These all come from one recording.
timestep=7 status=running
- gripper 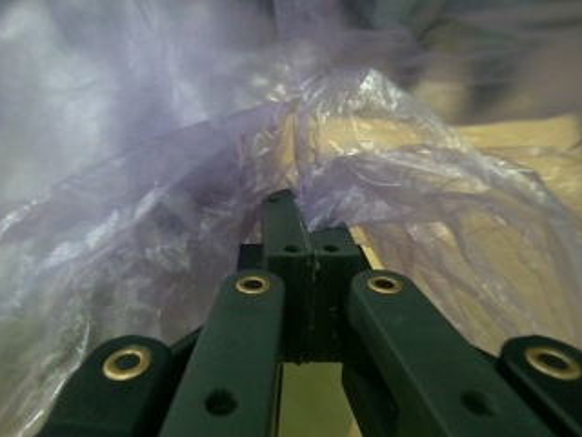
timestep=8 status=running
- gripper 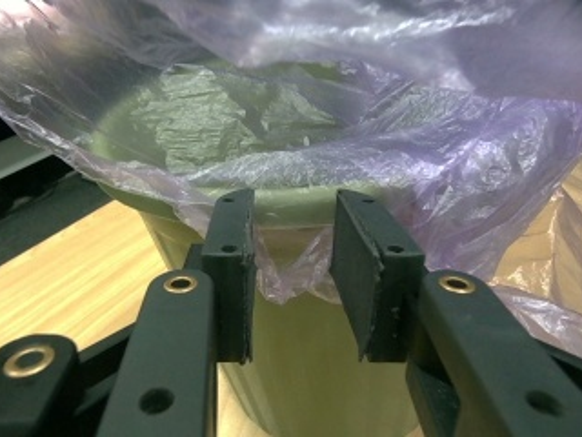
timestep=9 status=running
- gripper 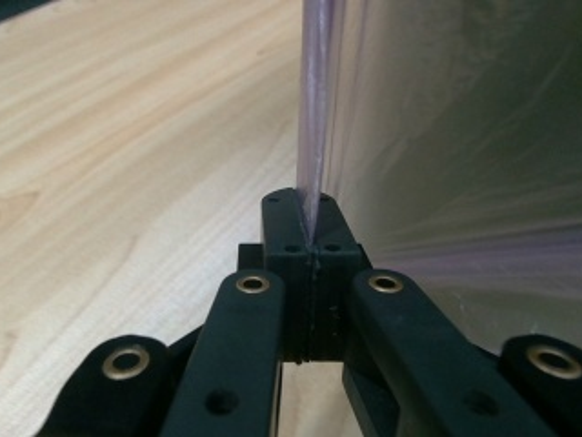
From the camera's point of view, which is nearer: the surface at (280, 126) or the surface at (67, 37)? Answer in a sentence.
That would be the surface at (280, 126).
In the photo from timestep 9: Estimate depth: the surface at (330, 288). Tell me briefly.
8.6 cm, roughly.
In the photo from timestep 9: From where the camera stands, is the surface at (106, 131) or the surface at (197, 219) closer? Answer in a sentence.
The nearer one is the surface at (197, 219).
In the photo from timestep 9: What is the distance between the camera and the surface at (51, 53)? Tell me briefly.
Close to 27.3 cm.
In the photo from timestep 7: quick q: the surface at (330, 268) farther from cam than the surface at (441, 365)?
Yes
